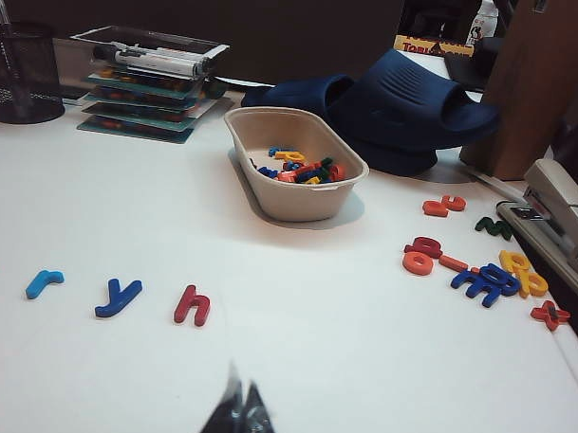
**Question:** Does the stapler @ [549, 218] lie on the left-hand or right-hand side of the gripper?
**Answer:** right

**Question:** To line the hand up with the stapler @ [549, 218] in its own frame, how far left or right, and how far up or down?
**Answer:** right 0.251 m / down 0.124 m

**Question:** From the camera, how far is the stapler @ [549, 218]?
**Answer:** 0.406 m

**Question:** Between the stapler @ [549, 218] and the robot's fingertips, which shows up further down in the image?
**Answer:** the robot's fingertips

